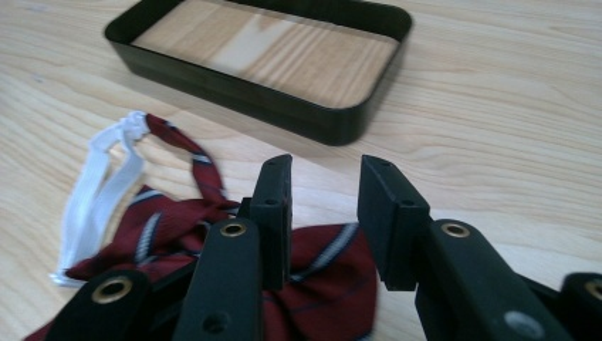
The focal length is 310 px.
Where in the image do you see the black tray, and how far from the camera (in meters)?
[234,81], 0.174 meters

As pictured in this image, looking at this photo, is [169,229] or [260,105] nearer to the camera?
[169,229]

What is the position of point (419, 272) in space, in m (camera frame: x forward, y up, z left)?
(0.074, -0.025, -0.029)

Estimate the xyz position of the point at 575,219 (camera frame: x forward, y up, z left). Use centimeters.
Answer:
(14.1, -2.3, -12.7)

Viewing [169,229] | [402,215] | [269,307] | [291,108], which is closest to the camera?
[402,215]

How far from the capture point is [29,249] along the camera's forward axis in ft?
0.53

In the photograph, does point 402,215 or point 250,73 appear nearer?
point 402,215

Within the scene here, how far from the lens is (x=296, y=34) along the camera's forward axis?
22.3 centimetres

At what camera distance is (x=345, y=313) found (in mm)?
127

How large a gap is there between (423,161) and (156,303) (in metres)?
0.14

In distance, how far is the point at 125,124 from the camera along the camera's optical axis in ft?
0.63

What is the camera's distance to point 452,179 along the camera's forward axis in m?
0.16

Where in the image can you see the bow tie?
(163, 235)

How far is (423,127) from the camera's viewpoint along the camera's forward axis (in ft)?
0.59

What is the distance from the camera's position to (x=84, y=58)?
0.833 ft

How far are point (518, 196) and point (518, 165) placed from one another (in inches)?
0.75

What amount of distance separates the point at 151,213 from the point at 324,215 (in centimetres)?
8.7

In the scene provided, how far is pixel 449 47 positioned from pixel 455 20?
3.3cm

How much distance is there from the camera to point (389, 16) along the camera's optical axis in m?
0.20
